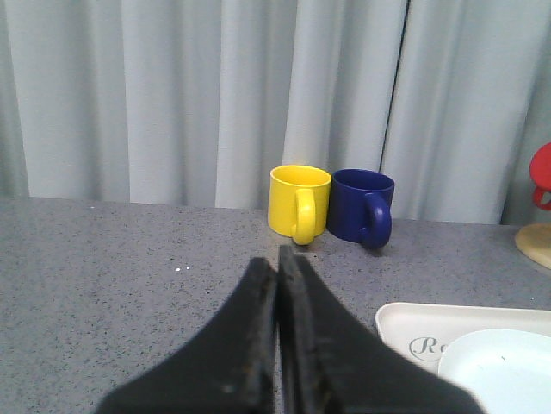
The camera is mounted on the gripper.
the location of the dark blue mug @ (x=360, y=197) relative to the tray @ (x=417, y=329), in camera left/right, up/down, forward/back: 3 cm to the left, 13 cm up and 14 cm forward
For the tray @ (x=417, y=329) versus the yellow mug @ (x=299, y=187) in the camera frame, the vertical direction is down.
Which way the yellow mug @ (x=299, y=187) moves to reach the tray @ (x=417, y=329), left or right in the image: right.
